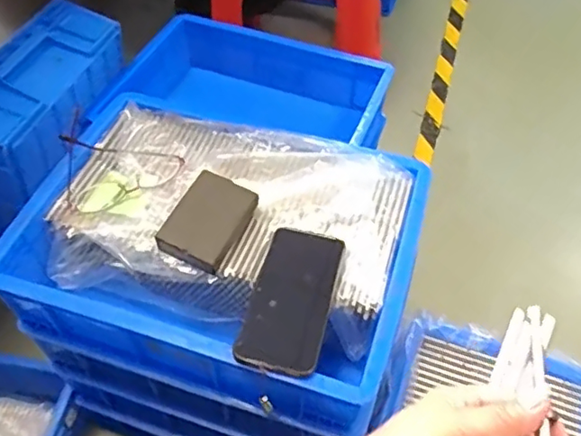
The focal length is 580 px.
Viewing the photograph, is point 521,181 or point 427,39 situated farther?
point 427,39

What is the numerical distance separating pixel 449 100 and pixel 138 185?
36.03 inches

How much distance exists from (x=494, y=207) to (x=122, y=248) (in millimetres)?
854

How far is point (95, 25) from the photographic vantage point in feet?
2.89

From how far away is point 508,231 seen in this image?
3.876ft

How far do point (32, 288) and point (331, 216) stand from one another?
0.32 meters

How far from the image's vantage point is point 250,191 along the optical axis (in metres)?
0.64

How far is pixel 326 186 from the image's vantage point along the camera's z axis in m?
0.65

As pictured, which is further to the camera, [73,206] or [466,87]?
[466,87]

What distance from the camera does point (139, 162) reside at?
0.67m

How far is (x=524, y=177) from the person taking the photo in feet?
4.08

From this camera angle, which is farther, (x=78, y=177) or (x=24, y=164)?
(x=24, y=164)

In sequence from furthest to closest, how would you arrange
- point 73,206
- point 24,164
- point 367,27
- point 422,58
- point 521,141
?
point 422,58 > point 521,141 > point 367,27 > point 24,164 > point 73,206

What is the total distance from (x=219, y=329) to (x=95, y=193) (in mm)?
204

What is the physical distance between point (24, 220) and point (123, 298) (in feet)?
0.44

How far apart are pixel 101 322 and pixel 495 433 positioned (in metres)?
0.38

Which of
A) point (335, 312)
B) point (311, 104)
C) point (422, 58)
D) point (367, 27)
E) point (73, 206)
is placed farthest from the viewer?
point (422, 58)

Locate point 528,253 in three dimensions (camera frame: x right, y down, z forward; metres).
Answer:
(0.470, 0.070, 1.140)

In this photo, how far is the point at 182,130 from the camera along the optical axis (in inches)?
27.92

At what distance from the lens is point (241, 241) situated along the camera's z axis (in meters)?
0.62

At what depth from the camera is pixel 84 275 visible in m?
0.64

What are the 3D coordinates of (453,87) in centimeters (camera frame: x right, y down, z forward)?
(38.7, -30.9, 137.0)

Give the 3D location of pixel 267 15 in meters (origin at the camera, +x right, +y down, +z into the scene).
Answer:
(-0.052, -0.449, 1.280)
